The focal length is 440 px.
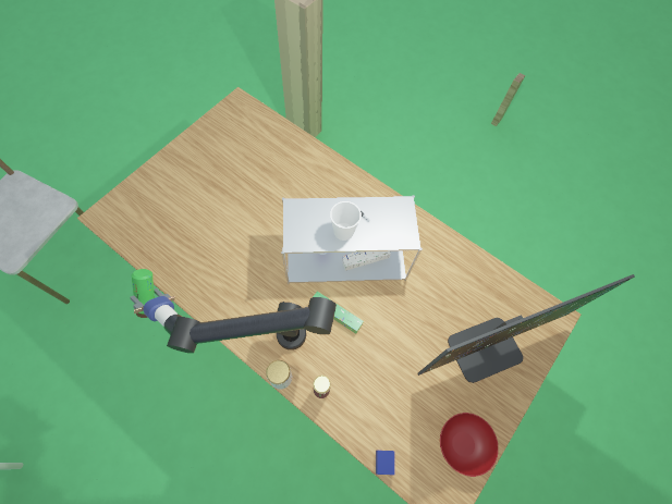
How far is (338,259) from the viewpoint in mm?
1598

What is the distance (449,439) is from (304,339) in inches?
21.77

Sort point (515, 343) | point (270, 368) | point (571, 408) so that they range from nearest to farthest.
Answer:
1. point (270, 368)
2. point (515, 343)
3. point (571, 408)

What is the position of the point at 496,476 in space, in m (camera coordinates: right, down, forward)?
(0.764, 1.073, 2.073)

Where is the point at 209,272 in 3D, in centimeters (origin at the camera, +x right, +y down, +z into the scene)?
(-45.6, 7.5, 156.9)

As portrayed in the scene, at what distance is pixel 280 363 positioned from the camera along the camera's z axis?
52.54 inches

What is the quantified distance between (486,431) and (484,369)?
0.643 ft

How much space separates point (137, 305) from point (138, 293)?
47mm

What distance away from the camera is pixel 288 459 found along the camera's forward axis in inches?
81.57

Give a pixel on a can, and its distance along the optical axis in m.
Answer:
[279,375], 1.319 m

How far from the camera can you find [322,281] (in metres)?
1.562

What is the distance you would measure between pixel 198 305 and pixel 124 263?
1.197 metres

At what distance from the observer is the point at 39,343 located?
89.07 inches

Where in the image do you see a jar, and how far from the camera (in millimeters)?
(143, 287), 1335 millimeters

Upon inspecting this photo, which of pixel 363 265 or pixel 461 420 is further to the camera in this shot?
pixel 363 265

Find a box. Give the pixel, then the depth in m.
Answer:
(363, 258), 1.561 m

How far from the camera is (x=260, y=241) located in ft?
5.348

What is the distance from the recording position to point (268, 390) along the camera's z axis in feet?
7.229

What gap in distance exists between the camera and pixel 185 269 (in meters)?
1.571
